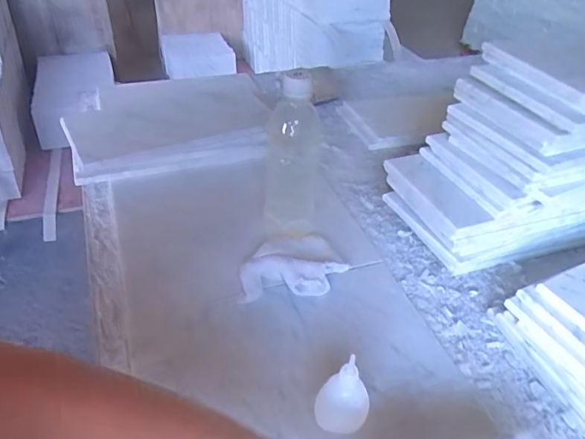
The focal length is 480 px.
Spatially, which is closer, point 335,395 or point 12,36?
point 335,395

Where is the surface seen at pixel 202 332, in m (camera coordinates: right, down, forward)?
(-0.091, 0.114, 0.488)

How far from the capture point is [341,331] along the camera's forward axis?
1.654 ft

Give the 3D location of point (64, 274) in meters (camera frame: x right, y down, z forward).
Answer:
(-0.812, 0.197, 1.719)

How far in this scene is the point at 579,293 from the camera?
49.8 centimetres

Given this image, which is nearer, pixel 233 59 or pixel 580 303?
pixel 580 303

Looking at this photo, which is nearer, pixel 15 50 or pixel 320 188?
pixel 320 188

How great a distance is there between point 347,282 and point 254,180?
213 millimetres

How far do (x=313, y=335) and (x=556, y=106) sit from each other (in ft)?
1.13

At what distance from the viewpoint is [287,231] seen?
0.61 m

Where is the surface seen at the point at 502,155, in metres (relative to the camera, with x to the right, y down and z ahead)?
(0.241, -0.073, 0.554)

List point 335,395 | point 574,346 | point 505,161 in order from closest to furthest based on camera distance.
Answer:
point 335,395, point 574,346, point 505,161

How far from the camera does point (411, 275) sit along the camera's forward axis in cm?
59.5

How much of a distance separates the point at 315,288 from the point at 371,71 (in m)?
0.70

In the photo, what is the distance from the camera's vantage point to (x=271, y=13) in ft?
6.99

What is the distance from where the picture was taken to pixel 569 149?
0.50m

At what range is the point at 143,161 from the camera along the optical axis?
2.331ft

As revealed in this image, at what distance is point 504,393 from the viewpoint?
1.563 feet

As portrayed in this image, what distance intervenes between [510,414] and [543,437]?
0.03 meters

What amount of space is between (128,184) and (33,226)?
127.2cm

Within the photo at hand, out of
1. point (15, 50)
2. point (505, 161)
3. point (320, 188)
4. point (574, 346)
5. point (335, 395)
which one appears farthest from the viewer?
point (15, 50)

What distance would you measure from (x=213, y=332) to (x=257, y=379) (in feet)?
0.22

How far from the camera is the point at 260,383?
0.46 metres
